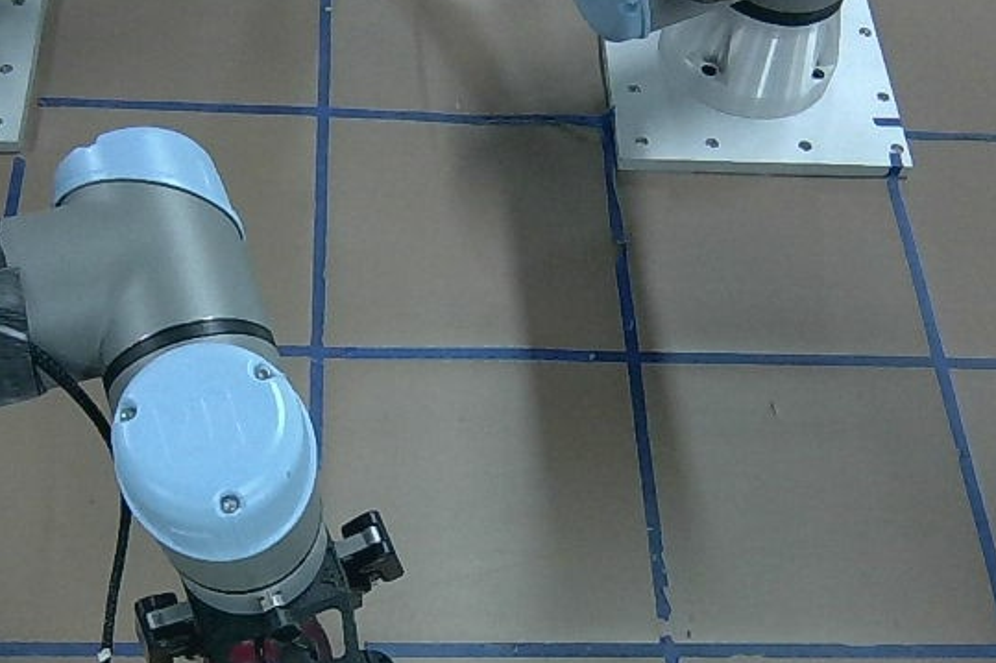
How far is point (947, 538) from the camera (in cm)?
91.6
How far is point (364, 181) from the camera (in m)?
1.052
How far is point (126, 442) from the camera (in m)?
0.486
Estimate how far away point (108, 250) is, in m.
0.534
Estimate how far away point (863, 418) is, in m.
0.968
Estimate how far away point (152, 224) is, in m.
0.538
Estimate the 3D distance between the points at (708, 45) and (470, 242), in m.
0.265
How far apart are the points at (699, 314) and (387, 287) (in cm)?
24.4
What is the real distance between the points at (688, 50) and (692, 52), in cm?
0.5
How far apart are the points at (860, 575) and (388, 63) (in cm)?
58.8
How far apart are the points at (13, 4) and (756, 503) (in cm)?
75.8
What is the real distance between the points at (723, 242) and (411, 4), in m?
0.365
